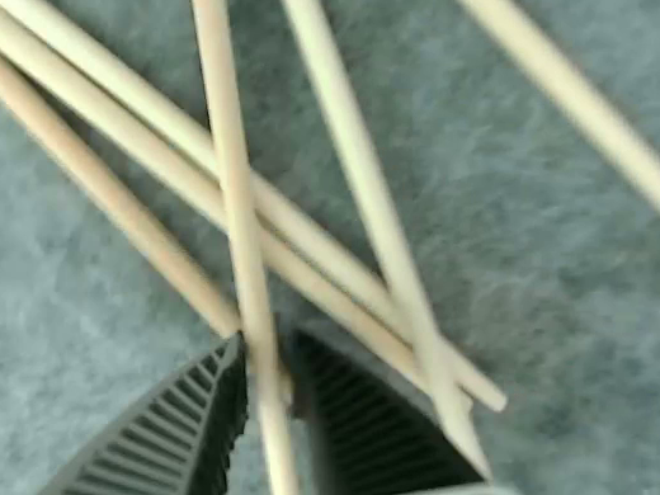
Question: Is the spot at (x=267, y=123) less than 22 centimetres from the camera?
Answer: Yes

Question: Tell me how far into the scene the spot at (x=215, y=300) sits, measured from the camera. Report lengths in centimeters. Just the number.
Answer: 13.1

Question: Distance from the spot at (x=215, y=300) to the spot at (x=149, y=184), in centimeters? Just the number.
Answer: 3.0

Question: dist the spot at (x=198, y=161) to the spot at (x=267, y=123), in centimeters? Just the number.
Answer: 1.7

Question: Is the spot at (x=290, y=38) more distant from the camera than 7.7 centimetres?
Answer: Yes

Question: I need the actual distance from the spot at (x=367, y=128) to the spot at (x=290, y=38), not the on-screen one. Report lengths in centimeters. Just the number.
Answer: 2.4

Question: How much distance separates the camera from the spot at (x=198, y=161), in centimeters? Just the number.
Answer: 12.2

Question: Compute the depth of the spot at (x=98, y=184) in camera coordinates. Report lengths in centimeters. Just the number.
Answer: 12.3

